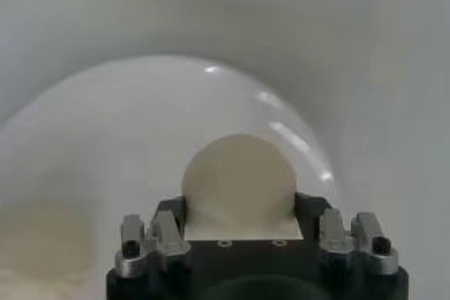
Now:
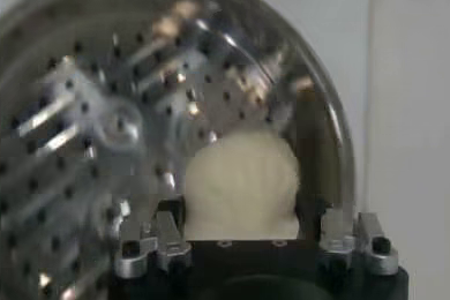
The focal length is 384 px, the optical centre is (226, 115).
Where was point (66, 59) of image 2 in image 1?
out of view
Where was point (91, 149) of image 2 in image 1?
out of view
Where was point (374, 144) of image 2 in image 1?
out of view
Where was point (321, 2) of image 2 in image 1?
out of view
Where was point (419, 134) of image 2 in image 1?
out of view
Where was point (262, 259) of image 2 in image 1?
on the gripper
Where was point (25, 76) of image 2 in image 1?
out of view
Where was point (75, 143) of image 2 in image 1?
out of view
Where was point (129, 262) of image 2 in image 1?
on the gripper
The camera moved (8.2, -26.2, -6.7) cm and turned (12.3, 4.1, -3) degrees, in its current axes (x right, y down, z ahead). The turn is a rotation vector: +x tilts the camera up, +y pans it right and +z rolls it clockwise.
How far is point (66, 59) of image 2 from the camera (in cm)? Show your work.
Same point in image 1: out of view, so can't triangulate
Estimated depth ≈ 31.5 cm
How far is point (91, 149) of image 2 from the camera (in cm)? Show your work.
Same point in image 1: out of view, so can't triangulate
Estimated depth ≈ 30.9 cm
